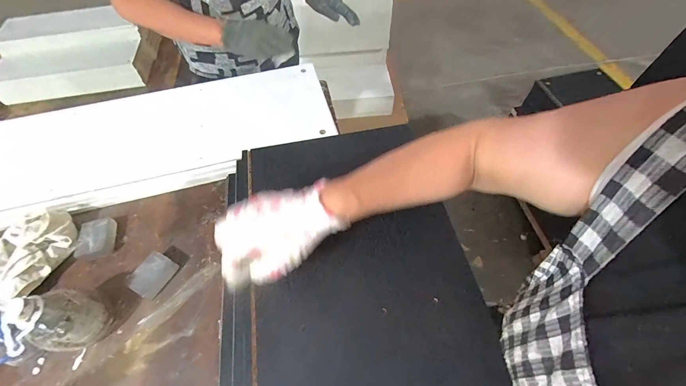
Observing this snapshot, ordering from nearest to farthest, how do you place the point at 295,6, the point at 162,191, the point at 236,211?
the point at 236,211
the point at 162,191
the point at 295,6

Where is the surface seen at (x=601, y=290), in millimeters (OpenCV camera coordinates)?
(178, 67, 206)

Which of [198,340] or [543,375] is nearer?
[543,375]

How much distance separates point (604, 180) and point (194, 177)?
65.7cm

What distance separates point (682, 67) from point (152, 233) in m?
1.762

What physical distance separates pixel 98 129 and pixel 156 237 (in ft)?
1.105

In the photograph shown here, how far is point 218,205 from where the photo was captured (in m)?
0.606

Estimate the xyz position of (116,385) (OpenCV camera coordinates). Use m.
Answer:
(-0.339, 0.287, 0.448)

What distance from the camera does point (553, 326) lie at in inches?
9.45

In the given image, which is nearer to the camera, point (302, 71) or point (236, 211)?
point (236, 211)

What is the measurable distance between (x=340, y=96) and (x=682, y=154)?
170.3 cm

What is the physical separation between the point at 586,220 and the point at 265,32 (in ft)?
2.288

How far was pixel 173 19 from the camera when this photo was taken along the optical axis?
2.286 feet

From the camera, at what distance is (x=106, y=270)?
0.547m

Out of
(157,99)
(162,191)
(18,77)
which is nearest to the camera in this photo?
(162,191)

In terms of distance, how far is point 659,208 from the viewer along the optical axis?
0.588ft

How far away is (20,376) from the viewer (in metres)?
0.453

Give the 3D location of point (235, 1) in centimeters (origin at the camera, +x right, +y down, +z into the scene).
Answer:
(-26.7, -47.8, 74.7)

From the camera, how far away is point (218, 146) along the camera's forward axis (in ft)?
2.149

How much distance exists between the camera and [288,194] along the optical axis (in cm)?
34.7

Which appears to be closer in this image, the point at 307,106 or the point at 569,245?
the point at 569,245

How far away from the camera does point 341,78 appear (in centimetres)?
168.8

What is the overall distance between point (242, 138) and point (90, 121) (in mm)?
378
